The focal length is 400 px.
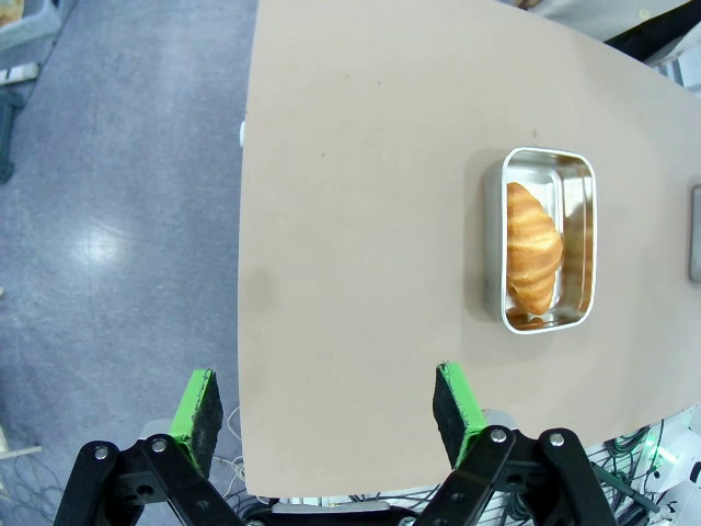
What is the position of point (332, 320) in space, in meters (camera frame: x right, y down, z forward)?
(-0.010, 0.049, 0.395)

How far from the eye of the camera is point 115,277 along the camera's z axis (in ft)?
3.962

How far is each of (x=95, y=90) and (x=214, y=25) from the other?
1.568ft

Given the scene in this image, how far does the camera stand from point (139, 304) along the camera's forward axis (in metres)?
1.231

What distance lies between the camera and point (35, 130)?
3.585ft

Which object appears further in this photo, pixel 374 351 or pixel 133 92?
pixel 133 92

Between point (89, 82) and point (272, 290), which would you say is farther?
point (89, 82)

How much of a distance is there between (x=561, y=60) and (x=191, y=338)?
1.274 metres

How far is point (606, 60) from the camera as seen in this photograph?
0.412m

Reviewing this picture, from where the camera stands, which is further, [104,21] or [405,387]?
[104,21]

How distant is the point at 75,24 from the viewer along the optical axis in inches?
41.64

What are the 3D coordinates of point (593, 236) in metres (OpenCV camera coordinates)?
(0.275, -0.039, 0.377)

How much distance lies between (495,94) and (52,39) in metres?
1.608

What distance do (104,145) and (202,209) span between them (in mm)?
435

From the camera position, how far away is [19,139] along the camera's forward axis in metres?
1.083

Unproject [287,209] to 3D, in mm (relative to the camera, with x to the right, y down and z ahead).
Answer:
(-52, -59, 374)

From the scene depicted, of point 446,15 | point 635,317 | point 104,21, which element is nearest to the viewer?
point 446,15

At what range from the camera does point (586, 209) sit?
38.3 cm

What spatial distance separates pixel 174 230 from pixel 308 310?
0.995 m

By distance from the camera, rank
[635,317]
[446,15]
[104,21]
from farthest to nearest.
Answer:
1. [104,21]
2. [635,317]
3. [446,15]

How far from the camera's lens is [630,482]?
70.8cm

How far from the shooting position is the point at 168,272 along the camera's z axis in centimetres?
123.4

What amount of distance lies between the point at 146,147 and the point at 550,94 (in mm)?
1206
